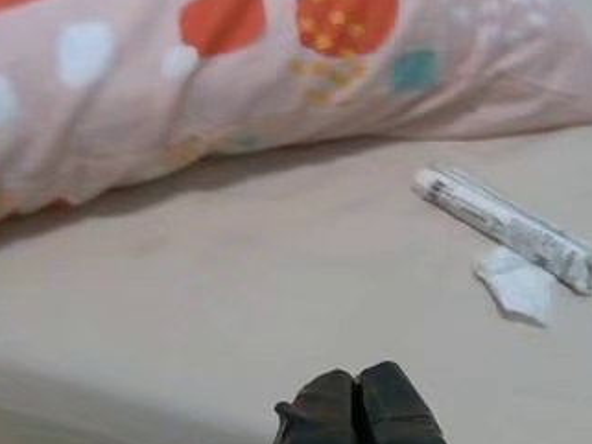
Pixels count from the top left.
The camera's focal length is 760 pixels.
A gripper closing on the white tissue @ (520, 286) needs an opening of about 5.4cm.
Measured from the camera, the white tissue @ (520, 286) is 48.4cm away.
